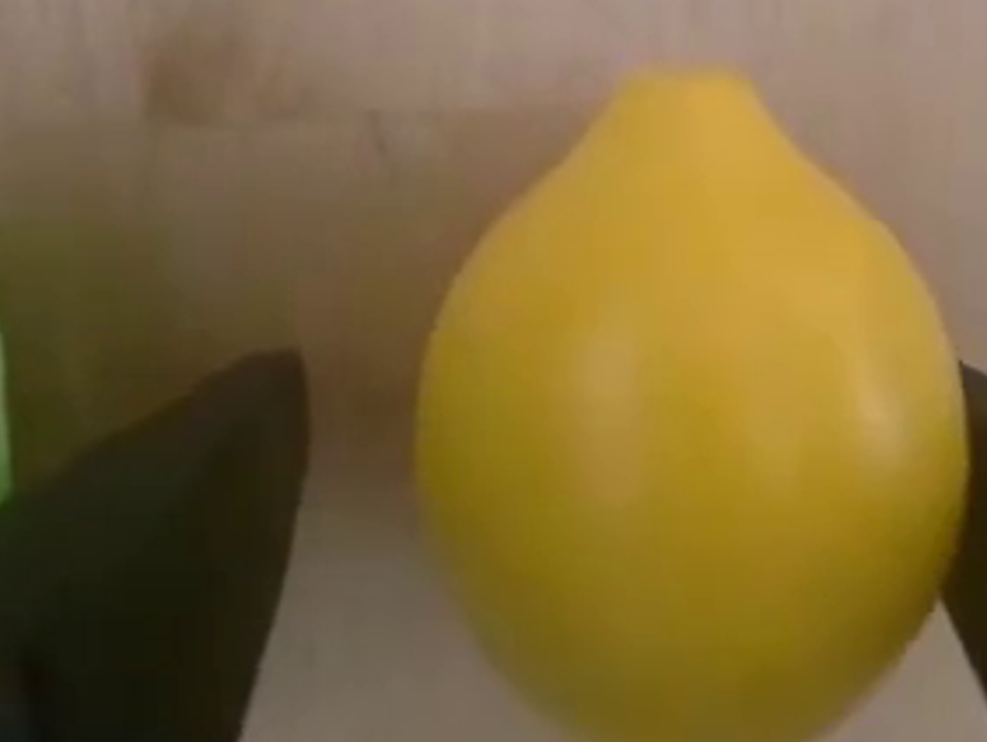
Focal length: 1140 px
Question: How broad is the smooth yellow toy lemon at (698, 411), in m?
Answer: ~0.043 m.

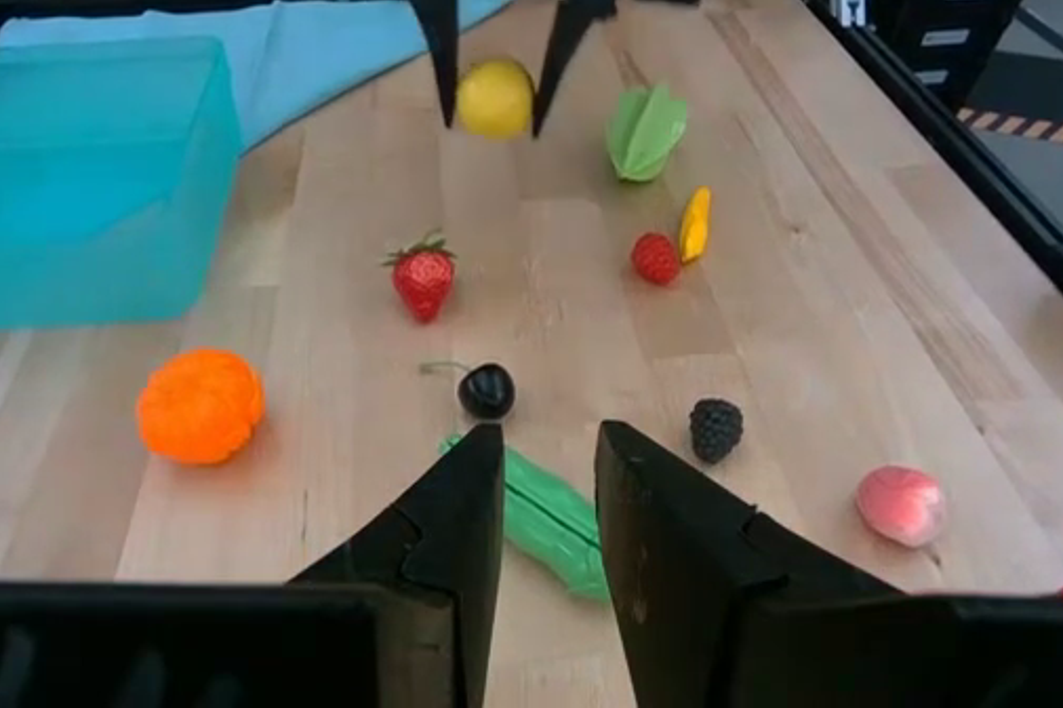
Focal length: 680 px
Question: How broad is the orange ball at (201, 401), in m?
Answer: ~0.048 m.

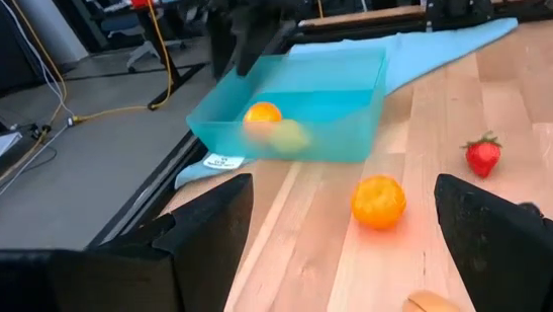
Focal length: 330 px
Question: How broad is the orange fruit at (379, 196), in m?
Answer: ~0.047 m.

